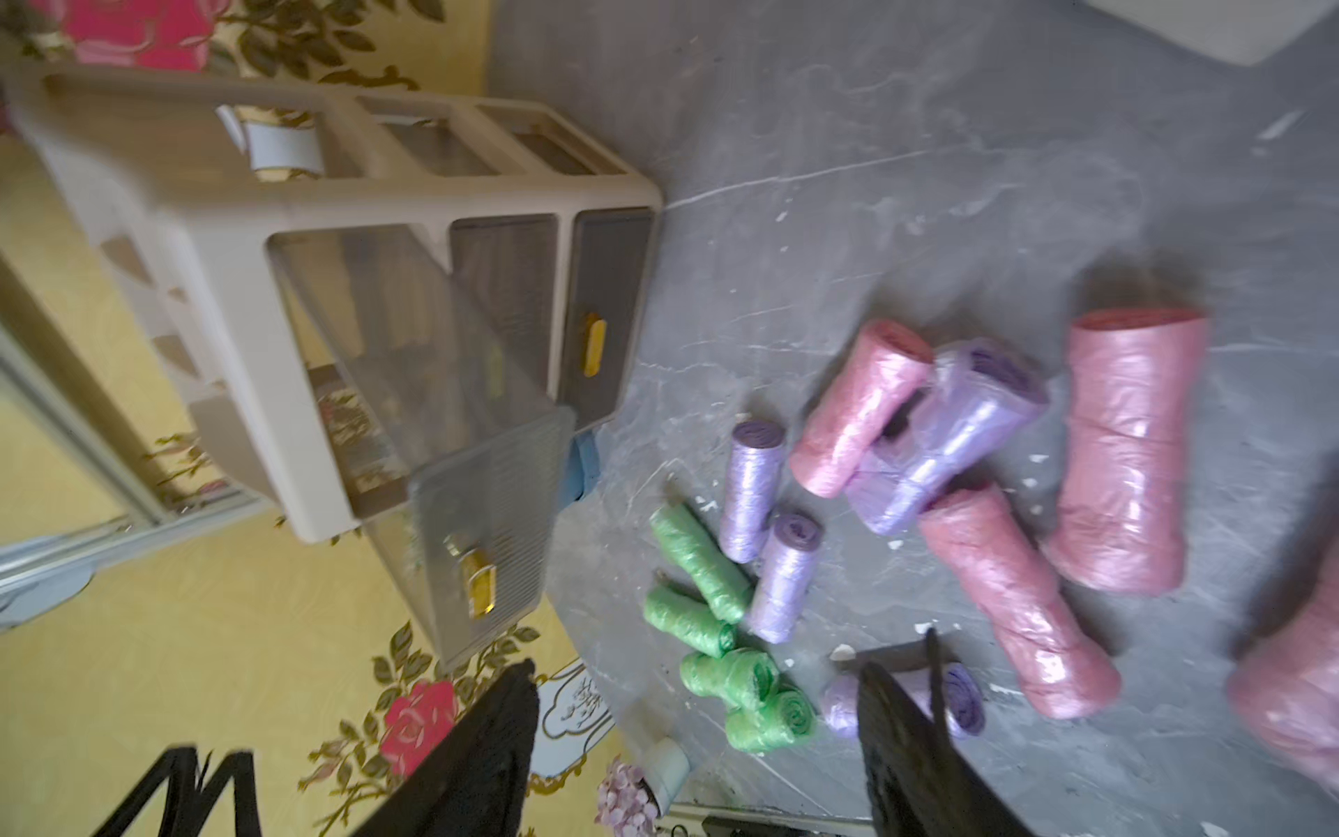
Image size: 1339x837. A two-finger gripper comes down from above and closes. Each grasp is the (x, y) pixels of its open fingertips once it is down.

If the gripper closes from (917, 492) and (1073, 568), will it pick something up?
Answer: No

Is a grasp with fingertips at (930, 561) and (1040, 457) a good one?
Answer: Yes

